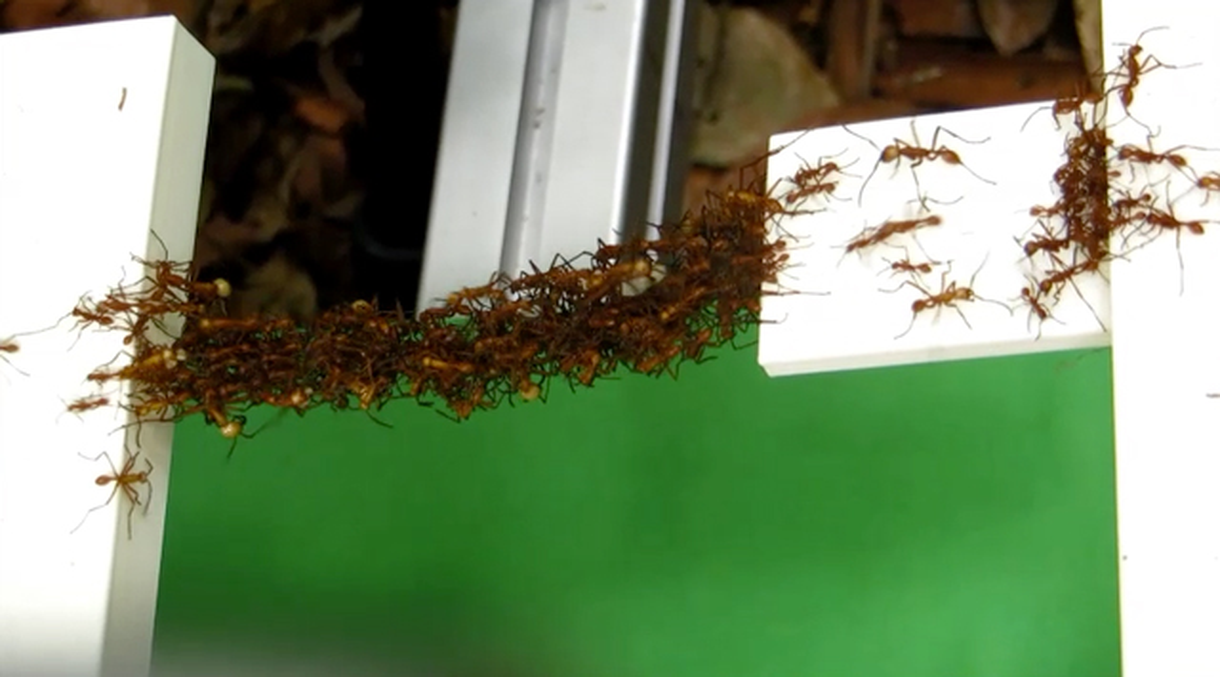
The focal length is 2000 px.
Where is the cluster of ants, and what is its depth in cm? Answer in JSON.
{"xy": [448, 334], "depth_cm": 22.7}
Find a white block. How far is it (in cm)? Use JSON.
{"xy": [954, 241], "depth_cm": 20.2}
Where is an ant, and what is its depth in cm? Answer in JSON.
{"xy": [917, 155], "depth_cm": 20.5}
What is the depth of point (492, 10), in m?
0.296
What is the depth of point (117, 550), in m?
0.214
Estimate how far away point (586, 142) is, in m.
0.277
